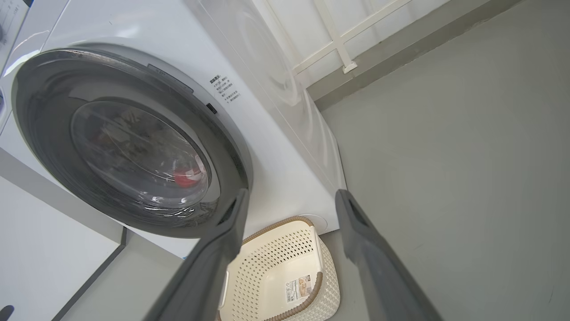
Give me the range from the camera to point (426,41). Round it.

91 cm

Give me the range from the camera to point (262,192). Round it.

52 cm

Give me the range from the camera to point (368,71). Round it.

101 cm

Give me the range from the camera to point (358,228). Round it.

8 cm

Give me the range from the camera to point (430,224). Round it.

48 cm

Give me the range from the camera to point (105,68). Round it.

31 cm

